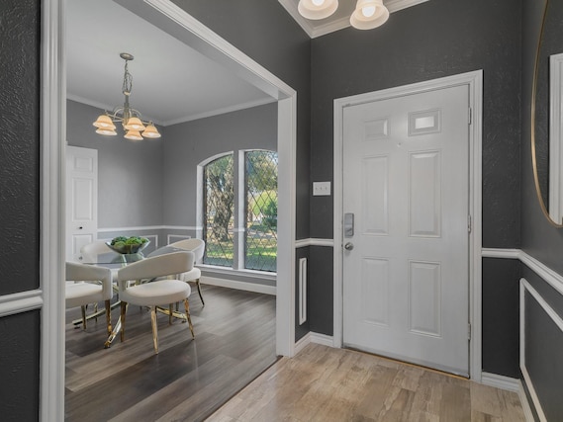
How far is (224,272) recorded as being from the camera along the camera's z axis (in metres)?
4.62

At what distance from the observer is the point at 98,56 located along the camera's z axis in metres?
3.05

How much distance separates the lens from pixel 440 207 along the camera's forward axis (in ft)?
6.64

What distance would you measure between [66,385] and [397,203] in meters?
2.62

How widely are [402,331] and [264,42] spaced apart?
2.38m

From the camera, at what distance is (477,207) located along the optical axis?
1887 mm

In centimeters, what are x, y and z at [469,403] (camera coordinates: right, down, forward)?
(114, 116, 169)

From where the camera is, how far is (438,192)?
2.03 m

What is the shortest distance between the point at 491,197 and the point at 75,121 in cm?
505

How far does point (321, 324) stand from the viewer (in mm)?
2510

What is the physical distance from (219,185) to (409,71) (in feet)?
11.4

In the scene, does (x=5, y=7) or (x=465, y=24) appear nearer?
(x=5, y=7)

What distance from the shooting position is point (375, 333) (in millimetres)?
2279

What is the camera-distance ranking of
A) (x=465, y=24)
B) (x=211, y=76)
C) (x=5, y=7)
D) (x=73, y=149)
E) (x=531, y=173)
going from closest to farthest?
(x=5, y=7) < (x=531, y=173) < (x=465, y=24) < (x=211, y=76) < (x=73, y=149)

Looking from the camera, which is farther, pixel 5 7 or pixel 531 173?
pixel 531 173

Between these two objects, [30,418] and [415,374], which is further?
[415,374]

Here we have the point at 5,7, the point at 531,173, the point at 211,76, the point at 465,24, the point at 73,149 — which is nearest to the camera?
the point at 5,7

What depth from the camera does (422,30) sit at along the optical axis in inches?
83.1

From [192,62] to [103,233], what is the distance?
3002 millimetres

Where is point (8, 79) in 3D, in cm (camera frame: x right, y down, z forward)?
(-84, -41, 93)

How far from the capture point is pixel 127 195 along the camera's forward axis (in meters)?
4.90

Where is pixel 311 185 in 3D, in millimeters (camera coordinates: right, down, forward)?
(270, -231, 2567)

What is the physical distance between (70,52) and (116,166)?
2.06 meters
